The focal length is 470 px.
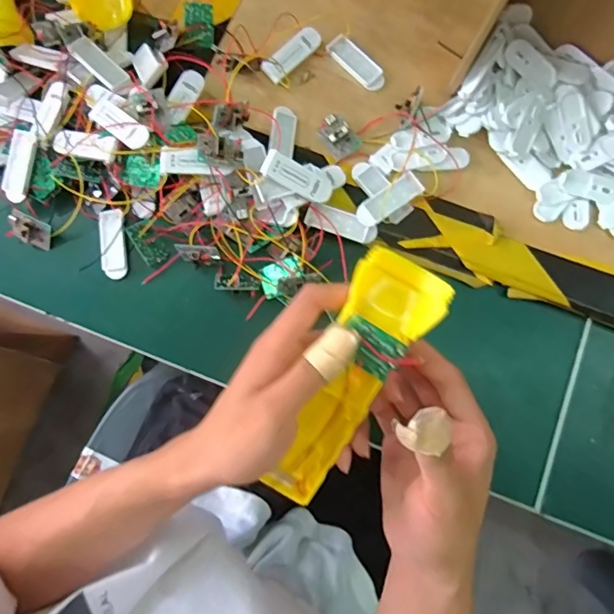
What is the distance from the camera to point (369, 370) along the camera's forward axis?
0.27 m

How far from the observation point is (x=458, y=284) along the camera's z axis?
406mm

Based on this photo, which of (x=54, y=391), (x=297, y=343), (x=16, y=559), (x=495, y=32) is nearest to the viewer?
(x=297, y=343)

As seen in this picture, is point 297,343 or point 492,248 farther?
point 492,248

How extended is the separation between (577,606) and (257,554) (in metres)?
0.97

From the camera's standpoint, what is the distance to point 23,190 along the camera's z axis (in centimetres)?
36.2

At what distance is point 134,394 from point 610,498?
20.40 inches

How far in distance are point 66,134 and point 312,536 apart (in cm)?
45.4

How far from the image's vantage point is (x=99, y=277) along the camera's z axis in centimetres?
38.5

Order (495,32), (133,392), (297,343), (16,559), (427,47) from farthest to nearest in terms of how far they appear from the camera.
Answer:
(133,392)
(427,47)
(495,32)
(16,559)
(297,343)

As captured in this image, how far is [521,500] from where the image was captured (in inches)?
15.52

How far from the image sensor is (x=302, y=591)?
450 millimetres

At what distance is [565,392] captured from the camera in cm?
40.2

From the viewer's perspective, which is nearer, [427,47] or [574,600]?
[427,47]

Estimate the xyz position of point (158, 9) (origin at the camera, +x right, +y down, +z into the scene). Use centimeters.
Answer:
(-13.5, -27.1, 39.9)

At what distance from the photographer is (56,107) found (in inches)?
14.37

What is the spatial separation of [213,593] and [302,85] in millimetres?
393

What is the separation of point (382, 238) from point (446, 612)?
0.25 metres

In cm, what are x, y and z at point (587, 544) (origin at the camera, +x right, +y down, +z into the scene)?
(59.4, 50.1, 110.0)

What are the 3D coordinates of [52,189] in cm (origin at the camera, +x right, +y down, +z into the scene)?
(-21.3, -9.8, 37.1)

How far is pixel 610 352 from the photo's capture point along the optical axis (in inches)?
15.88

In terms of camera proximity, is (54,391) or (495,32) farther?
(54,391)

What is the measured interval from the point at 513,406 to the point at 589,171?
200 mm
